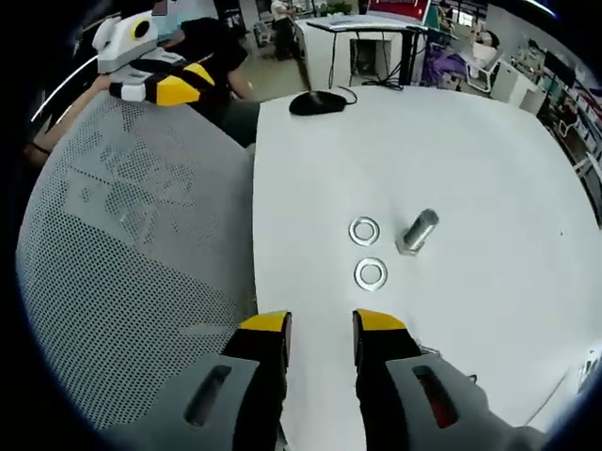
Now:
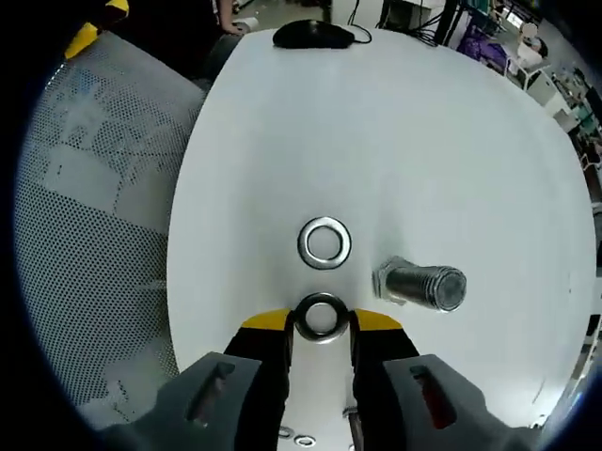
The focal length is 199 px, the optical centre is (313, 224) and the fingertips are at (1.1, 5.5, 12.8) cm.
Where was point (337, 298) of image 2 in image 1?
[377, 259]
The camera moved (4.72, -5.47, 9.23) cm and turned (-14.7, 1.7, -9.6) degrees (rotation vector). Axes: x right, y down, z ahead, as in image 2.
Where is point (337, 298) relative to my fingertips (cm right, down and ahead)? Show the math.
Same point in image 1: (377, 259)
Lens distortion: small
Corrected for the turn = (377, 259) rotated by (14.7, -1.7, 9.6) degrees = (367, 217)
Shift in y = 217 - 298 = -81 px
Pixels from centre = 217 - 224 = -7 px
Depth = (focal length * move down - pixels from centre * move ahead) / shift = (199 * (-5.47) - (-7) * 9.23) / (-81) = (-1088.53 - (-64.61)) / (-81) = -1023.92 / (-81) = 12.6 cm
Right of the camera: about 1.6 cm
Down from the camera: about 5.0 cm
From the fingertips = (right, down, depth) - fingertips = (1.6, 5.0, 12.6) - (1.1, 5.5, 12.8) = (0.5, -0.5, -0.2) cm
Between the fingers? yes
